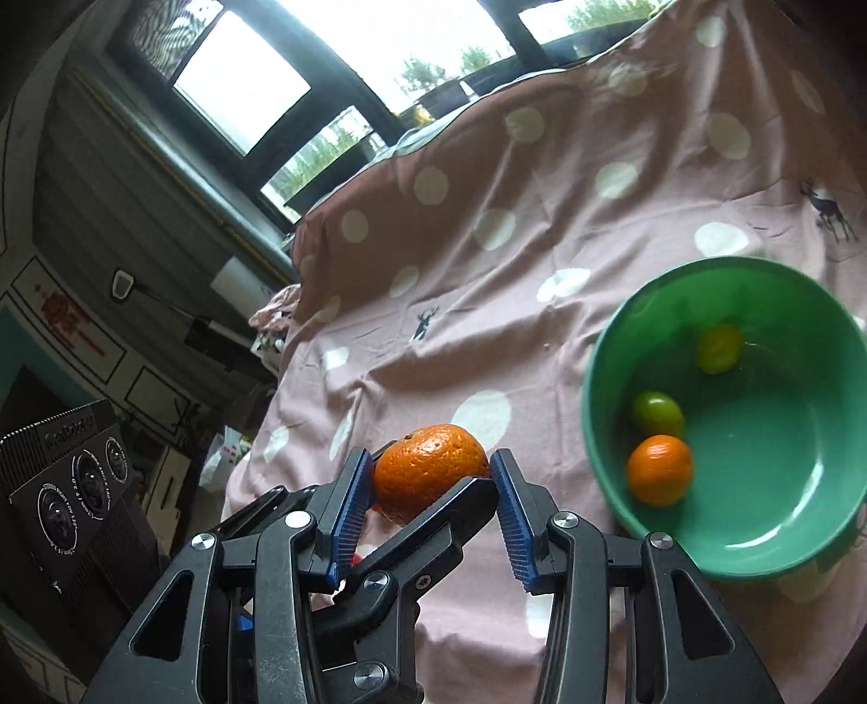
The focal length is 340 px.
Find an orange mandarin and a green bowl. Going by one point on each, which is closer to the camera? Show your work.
Orange mandarin: pixel (431, 466), depth ≈ 10.8 cm
Green bowl: pixel (613, 336), depth ≈ 19.3 cm
Comparison: 10.8 < 19.3
Closer to the camera: orange mandarin
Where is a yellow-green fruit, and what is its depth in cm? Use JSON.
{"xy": [718, 348], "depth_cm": 17.4}
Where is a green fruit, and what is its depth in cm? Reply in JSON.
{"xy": [657, 415], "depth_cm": 18.2}
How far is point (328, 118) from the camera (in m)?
0.905
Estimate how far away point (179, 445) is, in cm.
176.4
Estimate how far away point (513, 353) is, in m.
0.316
